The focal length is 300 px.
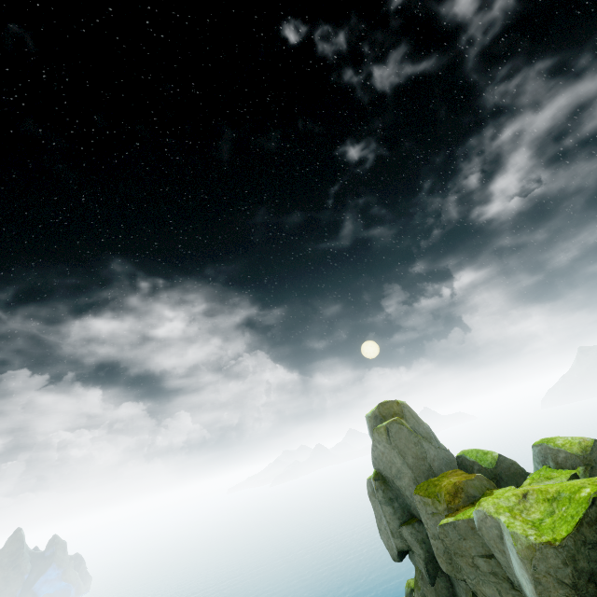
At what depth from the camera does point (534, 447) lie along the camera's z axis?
10367 mm

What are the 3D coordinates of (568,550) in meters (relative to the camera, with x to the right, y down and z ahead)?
(5.61, 5.24, 6.20)

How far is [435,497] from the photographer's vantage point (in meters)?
10.7

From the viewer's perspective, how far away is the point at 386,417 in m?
14.9

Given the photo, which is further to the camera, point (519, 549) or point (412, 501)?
point (412, 501)

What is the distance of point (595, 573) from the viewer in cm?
604

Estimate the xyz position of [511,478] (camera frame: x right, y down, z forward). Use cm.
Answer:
(813, 689, 1139)

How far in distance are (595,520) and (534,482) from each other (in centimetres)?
295

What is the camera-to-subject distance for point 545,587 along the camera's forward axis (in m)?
6.14

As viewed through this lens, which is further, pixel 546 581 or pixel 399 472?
pixel 399 472

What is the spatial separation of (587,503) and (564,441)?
3.65 meters

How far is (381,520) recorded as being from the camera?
13.8 m

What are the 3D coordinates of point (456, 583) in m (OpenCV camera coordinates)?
(5.76, 10.38, 10.88)

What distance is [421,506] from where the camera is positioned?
1100cm

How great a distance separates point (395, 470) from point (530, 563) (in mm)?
7111

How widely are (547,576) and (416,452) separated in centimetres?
691

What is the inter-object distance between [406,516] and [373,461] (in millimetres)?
2369

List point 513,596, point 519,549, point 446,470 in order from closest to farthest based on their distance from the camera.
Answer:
point 519,549 < point 513,596 < point 446,470

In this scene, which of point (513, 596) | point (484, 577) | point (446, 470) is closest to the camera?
point (513, 596)

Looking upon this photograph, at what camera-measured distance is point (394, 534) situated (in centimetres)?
1261

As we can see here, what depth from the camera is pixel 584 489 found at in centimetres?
707

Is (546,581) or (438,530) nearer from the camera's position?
(546,581)

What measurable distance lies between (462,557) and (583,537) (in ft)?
12.6
